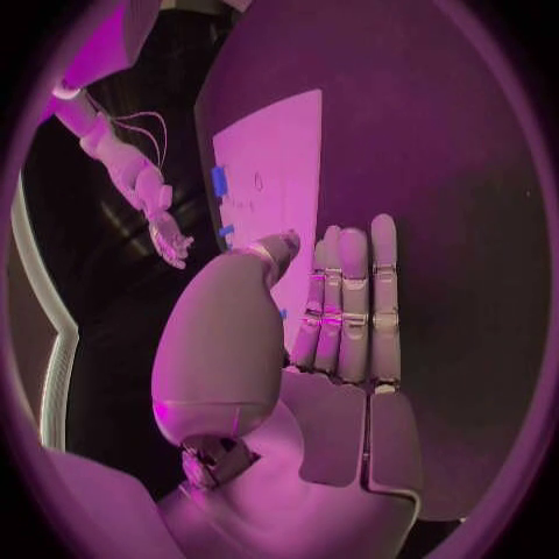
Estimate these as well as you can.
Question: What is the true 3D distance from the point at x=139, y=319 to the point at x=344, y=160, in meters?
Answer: 1.477

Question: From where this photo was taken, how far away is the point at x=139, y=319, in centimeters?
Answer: 94.4

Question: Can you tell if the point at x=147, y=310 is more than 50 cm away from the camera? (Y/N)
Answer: Y

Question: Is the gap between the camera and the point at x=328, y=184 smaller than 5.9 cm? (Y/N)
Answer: N

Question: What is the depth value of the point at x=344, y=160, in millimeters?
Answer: 108

